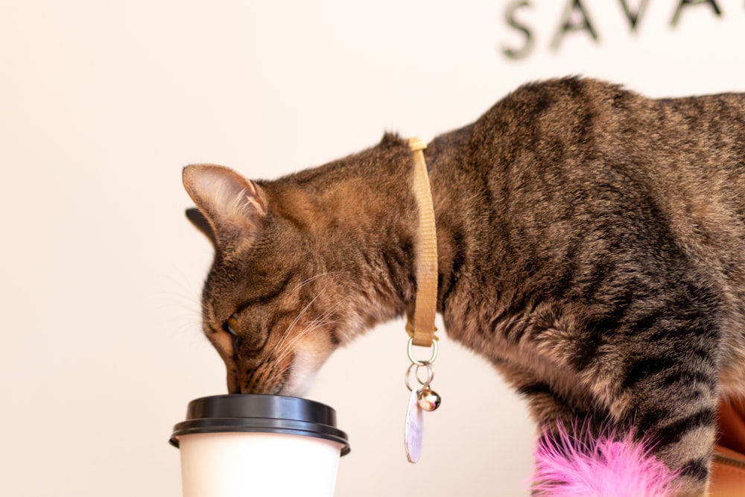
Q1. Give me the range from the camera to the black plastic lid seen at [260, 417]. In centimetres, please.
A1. 48.6

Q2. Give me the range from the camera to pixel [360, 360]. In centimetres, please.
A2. 82.3

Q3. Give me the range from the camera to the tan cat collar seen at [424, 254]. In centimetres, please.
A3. 60.8

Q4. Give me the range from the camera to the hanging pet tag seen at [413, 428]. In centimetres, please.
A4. 57.7

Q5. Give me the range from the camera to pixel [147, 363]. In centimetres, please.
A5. 80.9

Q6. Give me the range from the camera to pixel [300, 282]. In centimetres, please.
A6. 62.7

